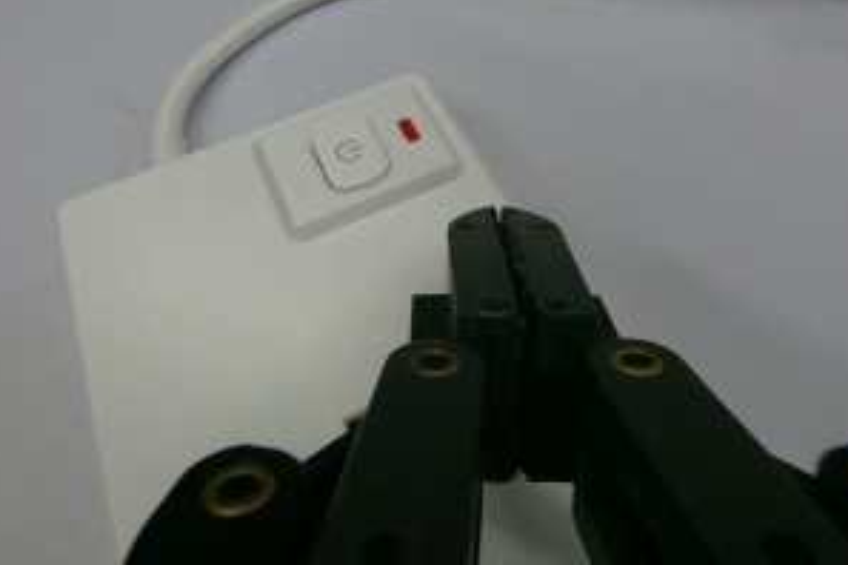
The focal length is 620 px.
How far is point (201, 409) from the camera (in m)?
0.105
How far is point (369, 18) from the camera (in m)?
0.191
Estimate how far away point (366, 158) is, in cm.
12.8
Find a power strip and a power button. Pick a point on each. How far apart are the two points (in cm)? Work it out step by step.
Power strip: at (255, 255), depth ≈ 12.0 cm
Power button: at (349, 155), depth ≈ 12.9 cm
Gap in the image plane ≈ 2.6 cm
Depth gap = 12.9 - 12.0 = 0.9 cm
Distance = sqrt(gap in the image plane^2 + depth gap^2) = sqrt(2.6^2 + 0.9^2) = 2.8 cm
